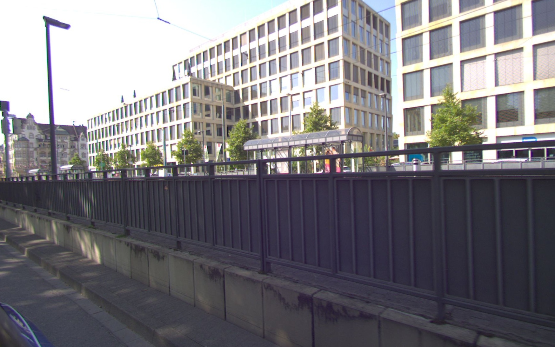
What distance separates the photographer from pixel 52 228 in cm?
672

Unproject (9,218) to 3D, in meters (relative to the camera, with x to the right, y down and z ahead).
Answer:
(-8.41, 1.36, 10.03)

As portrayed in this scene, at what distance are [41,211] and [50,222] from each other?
2170 mm

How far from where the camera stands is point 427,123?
32678 millimetres

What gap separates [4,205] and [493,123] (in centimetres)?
3480

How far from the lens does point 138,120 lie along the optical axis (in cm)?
7636

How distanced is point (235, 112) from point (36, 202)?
63262mm

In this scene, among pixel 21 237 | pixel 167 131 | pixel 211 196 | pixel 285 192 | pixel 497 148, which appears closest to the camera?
pixel 21 237

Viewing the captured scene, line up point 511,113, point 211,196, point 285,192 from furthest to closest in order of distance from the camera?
point 511,113, point 211,196, point 285,192

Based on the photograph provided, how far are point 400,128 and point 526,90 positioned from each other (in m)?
11.2

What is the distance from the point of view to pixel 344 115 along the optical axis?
51.6 metres

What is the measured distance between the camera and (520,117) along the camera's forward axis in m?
27.8

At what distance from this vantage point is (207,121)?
64.5 meters

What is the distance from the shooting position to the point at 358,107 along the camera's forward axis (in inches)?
2176

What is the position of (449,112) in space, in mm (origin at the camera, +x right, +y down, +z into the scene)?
(14080, -4849, 25689)

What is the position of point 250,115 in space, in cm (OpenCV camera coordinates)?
(-551, -1184, 6611)

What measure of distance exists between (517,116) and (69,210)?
111ft

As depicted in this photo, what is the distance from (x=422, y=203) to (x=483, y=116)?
2406 cm

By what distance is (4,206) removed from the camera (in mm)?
10818

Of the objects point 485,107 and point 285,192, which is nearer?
point 285,192

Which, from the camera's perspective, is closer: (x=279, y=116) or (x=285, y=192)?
(x=285, y=192)

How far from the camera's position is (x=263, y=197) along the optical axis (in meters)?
16.6
